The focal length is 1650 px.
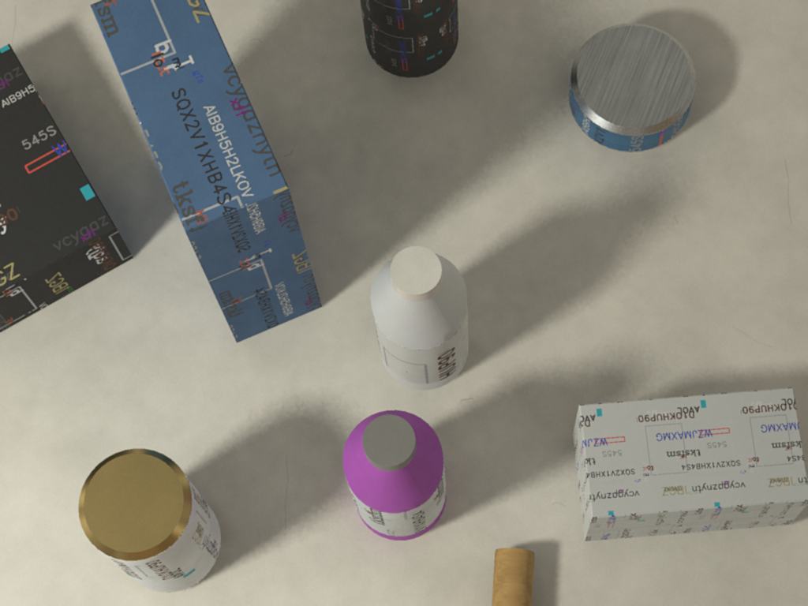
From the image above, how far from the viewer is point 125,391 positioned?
1.100 metres

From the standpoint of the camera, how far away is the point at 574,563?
1.050 m

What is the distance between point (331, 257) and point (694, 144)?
0.263m

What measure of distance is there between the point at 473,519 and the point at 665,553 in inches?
4.89

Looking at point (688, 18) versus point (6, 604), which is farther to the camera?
point (688, 18)

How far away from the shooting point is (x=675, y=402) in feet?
3.296

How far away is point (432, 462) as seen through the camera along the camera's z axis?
963 millimetres

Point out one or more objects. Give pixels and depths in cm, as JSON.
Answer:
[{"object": "can", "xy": [631, 87], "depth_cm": 111.8}]

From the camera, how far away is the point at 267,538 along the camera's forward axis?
1064 millimetres

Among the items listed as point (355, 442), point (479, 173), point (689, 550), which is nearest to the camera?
point (355, 442)

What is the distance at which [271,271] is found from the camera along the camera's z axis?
3.340 ft

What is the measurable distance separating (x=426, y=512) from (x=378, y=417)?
0.098 m

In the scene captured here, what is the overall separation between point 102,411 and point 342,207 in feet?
0.701

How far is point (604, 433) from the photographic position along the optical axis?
1.000 m

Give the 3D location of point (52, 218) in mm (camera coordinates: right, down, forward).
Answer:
(-230, -55, 1080)

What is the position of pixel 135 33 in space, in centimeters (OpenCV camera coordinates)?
(-15.5, -15.6, 95.4)

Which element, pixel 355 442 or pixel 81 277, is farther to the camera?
pixel 81 277

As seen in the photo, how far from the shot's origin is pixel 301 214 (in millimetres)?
1136
